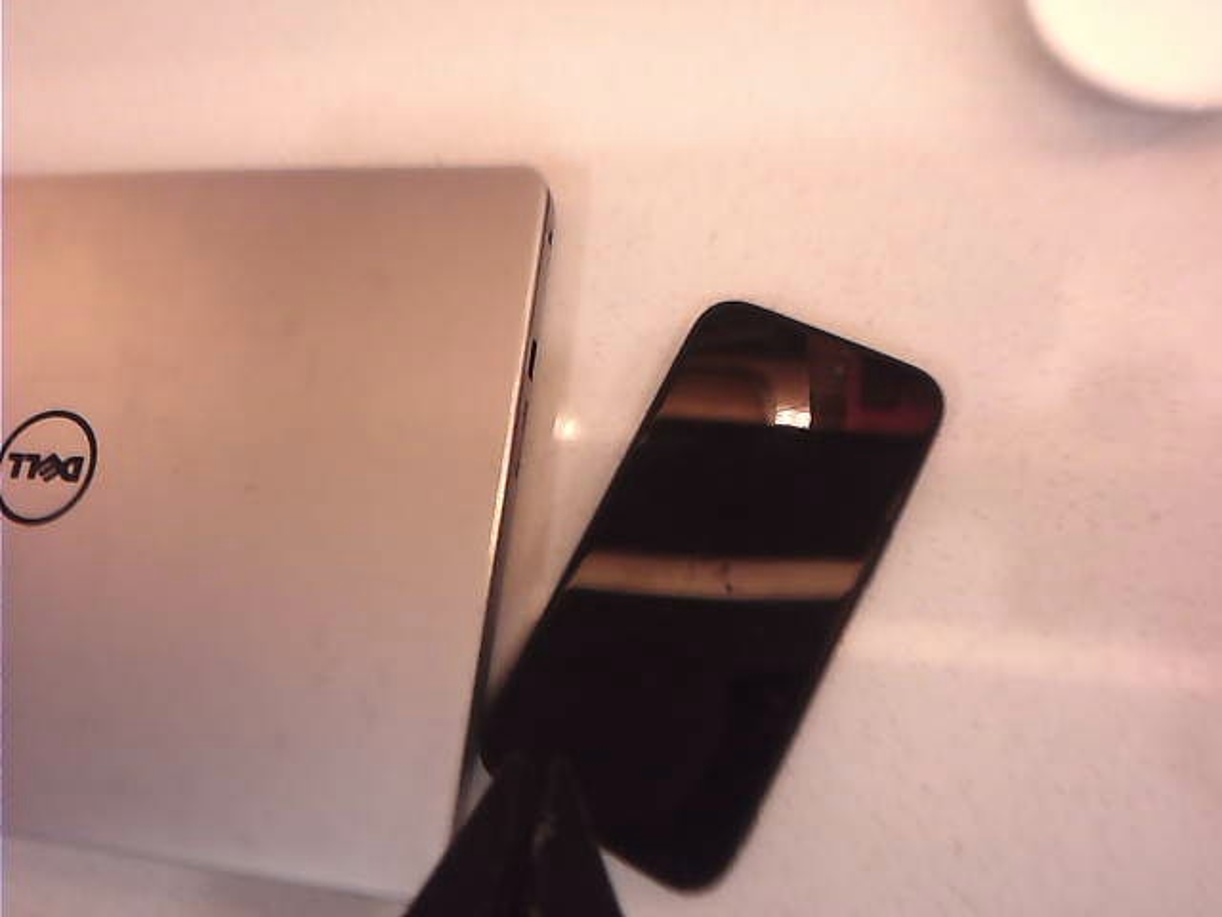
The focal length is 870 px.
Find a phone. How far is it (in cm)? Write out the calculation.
Pixel: (724, 595)
Edges: (590, 525), (831, 645)
Span in the image = √((831 − 590)² + (645 − 525)²) = 269 px
Real span ≈ 7.8 cm
Distance = focal length × real span / span in the image = 870 × 7.8 / 269 = 25.2 cm
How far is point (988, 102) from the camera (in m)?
0.286
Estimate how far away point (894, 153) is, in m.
0.288
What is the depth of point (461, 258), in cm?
28.4
